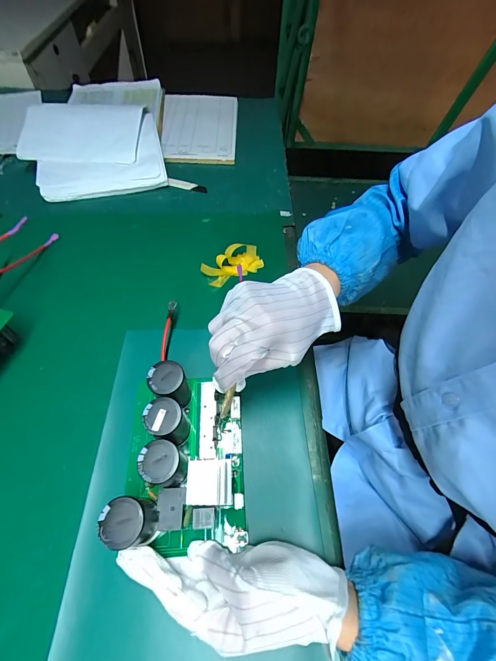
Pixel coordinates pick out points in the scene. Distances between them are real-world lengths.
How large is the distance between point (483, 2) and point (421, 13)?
11.4 centimetres

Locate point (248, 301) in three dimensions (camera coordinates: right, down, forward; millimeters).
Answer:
(1, -26, 282)

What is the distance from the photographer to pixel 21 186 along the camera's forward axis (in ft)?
1.796

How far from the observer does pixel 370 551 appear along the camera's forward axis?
10.48 inches

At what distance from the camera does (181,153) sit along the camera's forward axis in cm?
61.9

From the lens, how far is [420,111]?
0.826 metres

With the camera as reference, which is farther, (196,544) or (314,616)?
(196,544)

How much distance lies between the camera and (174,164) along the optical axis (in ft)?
2.004

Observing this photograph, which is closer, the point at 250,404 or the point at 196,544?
the point at 196,544

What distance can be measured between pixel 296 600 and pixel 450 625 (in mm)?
122

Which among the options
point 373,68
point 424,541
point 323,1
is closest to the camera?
point 424,541

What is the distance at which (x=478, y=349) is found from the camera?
0.726 feet

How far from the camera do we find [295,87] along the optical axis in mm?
766

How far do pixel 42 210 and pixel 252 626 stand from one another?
622mm

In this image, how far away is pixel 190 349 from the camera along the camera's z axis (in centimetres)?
39.6

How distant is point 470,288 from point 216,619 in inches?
11.85

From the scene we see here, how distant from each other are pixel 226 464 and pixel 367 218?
0.279m

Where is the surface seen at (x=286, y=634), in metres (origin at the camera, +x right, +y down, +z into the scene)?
(0.026, 0.205, 0.208)

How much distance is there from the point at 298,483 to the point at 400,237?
30.1 cm

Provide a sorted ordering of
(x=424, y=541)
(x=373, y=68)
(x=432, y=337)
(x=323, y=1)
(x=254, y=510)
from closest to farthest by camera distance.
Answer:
(x=432, y=337)
(x=254, y=510)
(x=424, y=541)
(x=323, y=1)
(x=373, y=68)

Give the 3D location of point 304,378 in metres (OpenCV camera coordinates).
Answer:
(0.069, 0.059, 0.373)

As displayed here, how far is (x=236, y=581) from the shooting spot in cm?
21.6

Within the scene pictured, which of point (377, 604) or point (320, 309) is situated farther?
point (320, 309)
